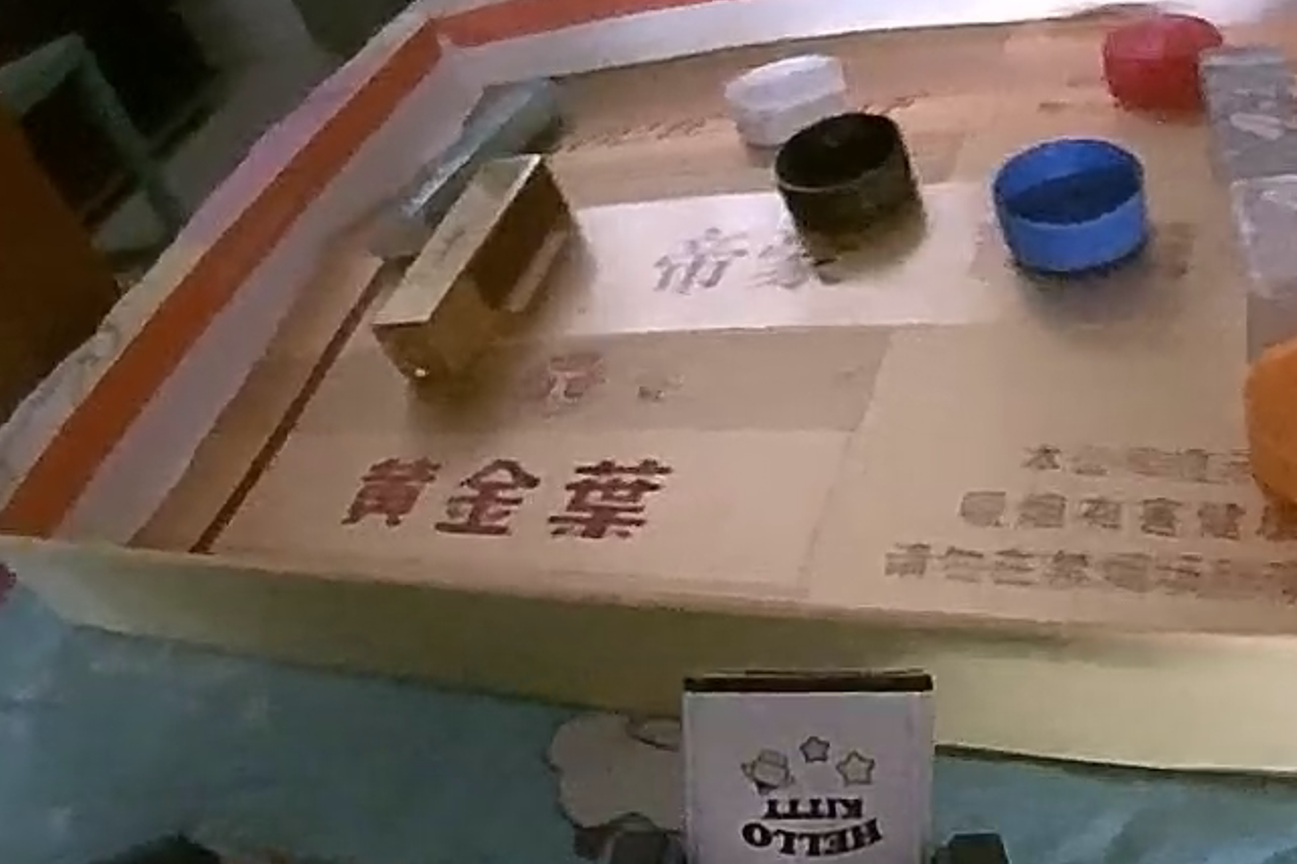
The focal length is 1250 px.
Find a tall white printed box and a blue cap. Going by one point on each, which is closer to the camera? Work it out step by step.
Tall white printed box: at (802, 771), depth ~ 12.3 cm
Blue cap: at (1071, 197), depth ~ 23.7 cm
Comparison: 12.3 < 23.7
Closer to the camera: tall white printed box
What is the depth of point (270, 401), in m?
0.295
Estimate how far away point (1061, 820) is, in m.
0.165
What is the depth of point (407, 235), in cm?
30.5
